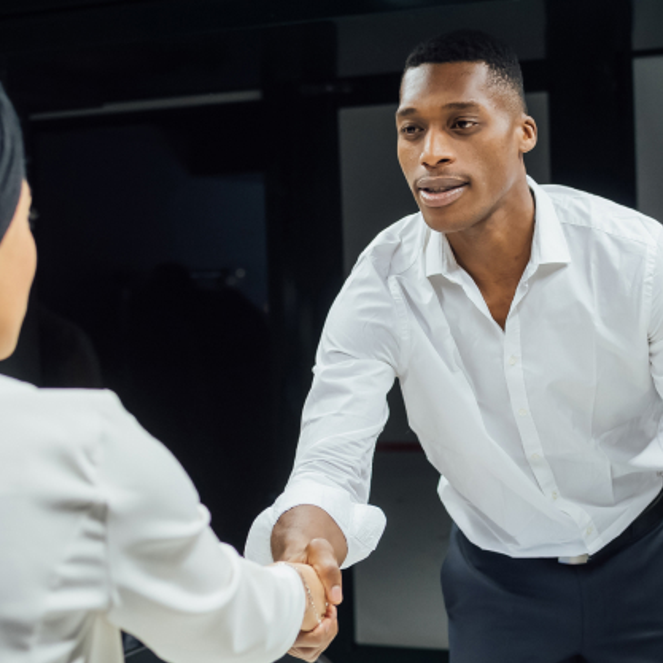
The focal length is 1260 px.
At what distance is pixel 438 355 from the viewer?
98.4 inches

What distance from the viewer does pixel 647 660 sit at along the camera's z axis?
246 cm

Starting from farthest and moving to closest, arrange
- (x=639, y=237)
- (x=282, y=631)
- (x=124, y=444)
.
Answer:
(x=639, y=237), (x=282, y=631), (x=124, y=444)

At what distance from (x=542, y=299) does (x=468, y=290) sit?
14 cm

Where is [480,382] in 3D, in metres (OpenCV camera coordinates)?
(0.29, 0.10, 2.51)

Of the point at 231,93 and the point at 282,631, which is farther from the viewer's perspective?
the point at 231,93

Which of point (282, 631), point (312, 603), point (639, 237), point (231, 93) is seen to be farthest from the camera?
point (231, 93)

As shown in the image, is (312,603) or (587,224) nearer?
(312,603)

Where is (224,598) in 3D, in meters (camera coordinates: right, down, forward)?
(-0.09, 0.22, 1.03)

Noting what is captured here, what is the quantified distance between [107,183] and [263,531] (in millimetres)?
2670

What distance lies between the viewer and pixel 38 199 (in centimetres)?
485

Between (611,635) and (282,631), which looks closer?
(282,631)

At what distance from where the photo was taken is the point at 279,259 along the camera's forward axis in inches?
177

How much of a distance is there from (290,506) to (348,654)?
2.43 meters

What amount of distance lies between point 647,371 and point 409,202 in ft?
7.12

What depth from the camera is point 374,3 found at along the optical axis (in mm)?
3830

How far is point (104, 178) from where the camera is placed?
15.6ft

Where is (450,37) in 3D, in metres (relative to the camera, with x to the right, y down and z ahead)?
(0.23, -0.56, 2.45)

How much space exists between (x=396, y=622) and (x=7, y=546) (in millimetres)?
3834

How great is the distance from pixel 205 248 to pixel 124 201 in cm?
38

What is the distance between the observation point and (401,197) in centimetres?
452

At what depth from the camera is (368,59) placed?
4.30 meters

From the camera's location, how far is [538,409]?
246 centimetres
